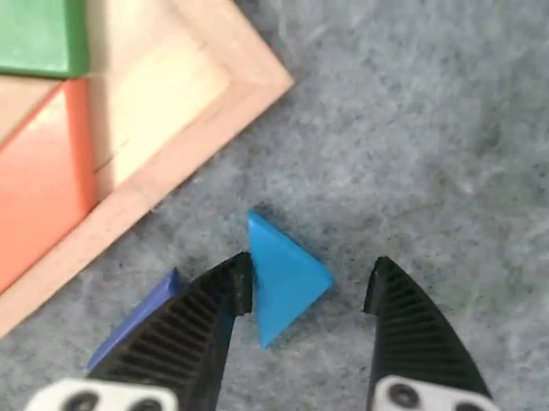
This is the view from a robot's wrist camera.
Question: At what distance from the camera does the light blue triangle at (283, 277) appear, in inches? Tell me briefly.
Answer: Close to 4.7 in.

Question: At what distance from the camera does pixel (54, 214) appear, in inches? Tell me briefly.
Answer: Somewhere near 4.1 in.

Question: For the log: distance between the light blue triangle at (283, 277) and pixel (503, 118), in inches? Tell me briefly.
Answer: Best guess: 3.1 in.

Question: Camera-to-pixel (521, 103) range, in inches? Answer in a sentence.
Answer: I'd estimate 4.3 in.

